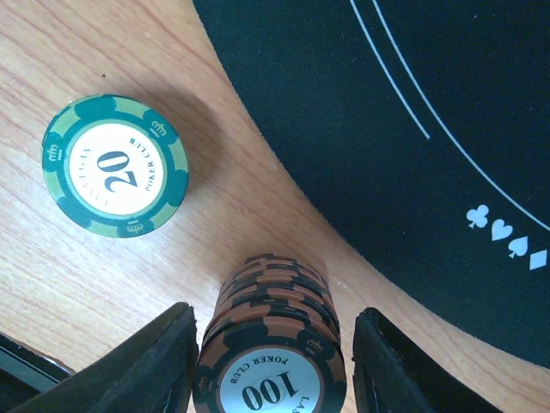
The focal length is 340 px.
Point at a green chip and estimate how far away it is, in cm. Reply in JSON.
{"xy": [115, 159], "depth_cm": 9.4}
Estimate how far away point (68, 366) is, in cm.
12.9
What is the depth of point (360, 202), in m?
0.122
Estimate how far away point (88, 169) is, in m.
0.094
